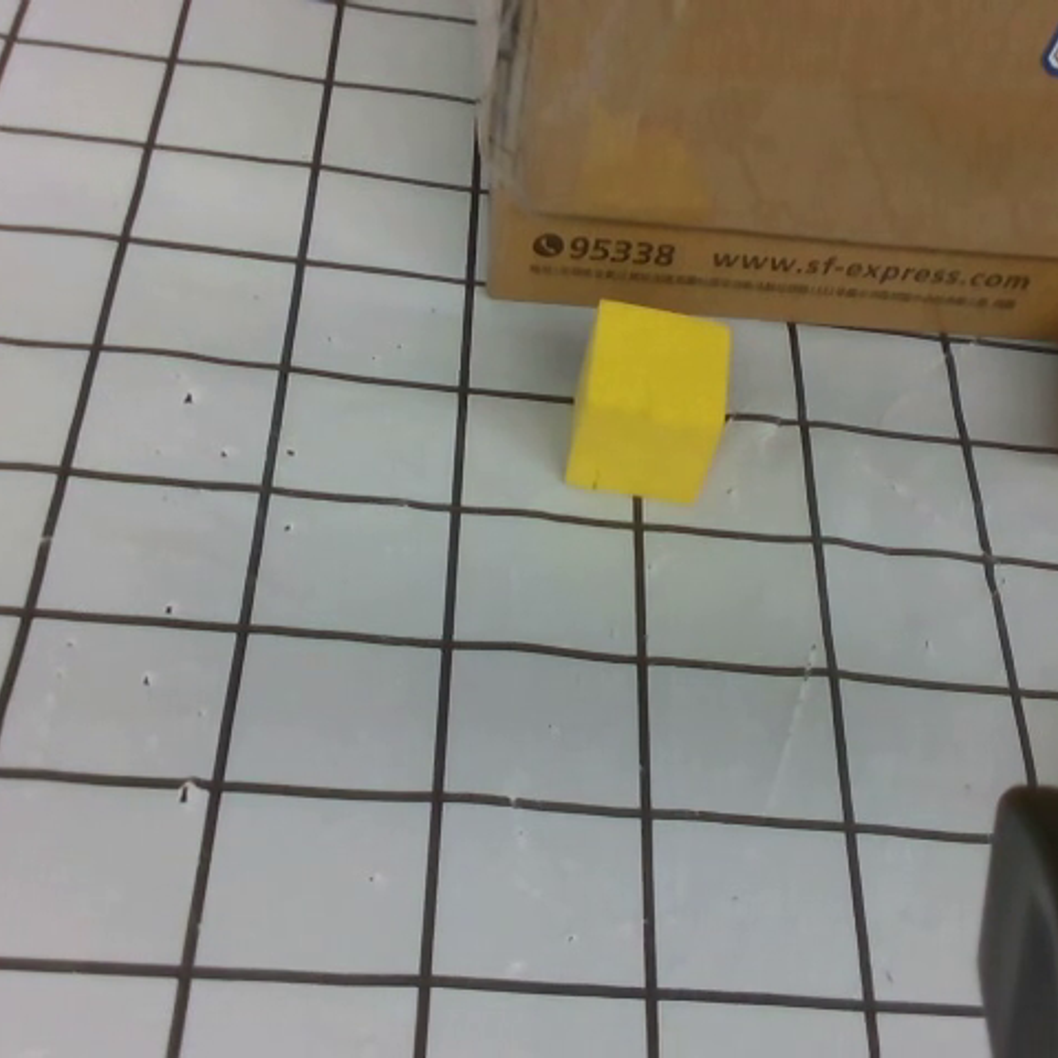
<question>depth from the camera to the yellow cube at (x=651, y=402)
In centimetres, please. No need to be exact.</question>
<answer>It's 33 centimetres away.</answer>
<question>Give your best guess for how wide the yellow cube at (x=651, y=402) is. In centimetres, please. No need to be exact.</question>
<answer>Looks like 4 centimetres.</answer>
